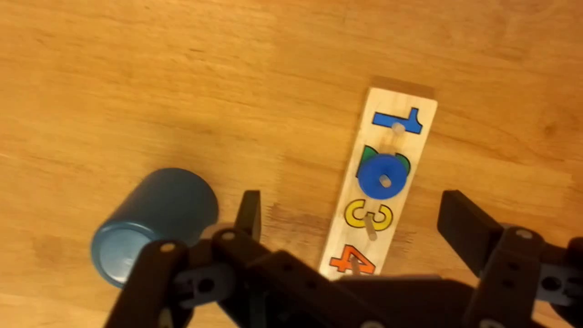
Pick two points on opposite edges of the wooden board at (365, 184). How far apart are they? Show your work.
Physical size ≈ 5.7 cm
Edge pixels: (343, 178), (407, 196)
Apparent size = √((407 − 343)² + (196 − 178)²) = 66 px
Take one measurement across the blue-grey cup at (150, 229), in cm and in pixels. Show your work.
Physical size ≈ 10.8 cm
Edge pixels: (102, 276), (202, 179)
Apparent size = √((202 − 102)² + (276 − 179)²) = 139 px
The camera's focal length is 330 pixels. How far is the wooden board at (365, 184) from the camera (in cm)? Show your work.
Distance = focal length × physical size / apparent size = 330 × 5.7 / 66 = 28.5 cm
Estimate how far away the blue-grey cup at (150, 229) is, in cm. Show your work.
Distance = focal length × physical size / apparent size = 330 × 10.8 / 139 = 25.6 cm
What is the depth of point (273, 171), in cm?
29.5
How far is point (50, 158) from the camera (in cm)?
30.4
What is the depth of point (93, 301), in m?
0.346
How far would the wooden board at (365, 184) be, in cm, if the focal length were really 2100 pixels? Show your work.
Distance = focal length × physical size / apparent size = 2100 × 5.7 / 66 = 181.4 cm
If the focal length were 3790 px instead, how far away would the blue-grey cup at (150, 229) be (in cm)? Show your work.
Distance = focal length × physical size / apparent size = 3790 × 10.8 / 139 = 294.5 cm
